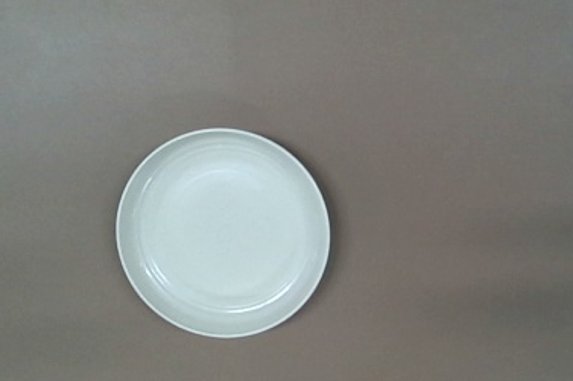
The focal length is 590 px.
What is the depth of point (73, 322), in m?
0.587
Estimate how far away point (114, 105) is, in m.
0.552
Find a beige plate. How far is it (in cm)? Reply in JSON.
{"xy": [224, 229], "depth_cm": 56.2}
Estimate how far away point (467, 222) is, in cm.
56.1
